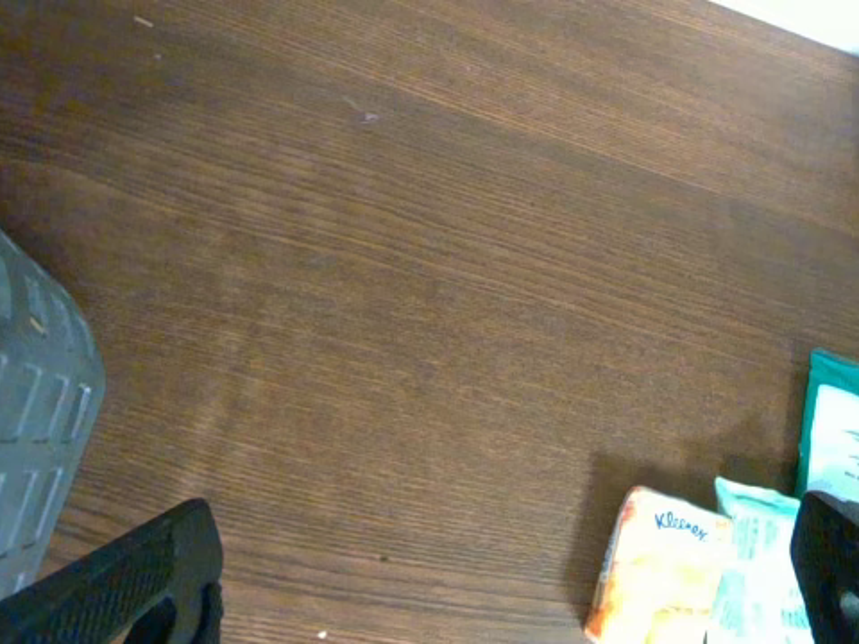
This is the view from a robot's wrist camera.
- To put the grey basket at (x=20, y=378) at the image centre by sliding the object itself, should it move right or left?
[1] right [2] left
- [1] right
- Pushing it away from the image centre, which direction does the grey basket at (x=20, y=378) go: right or left?
[1] right [2] left
- [2] left
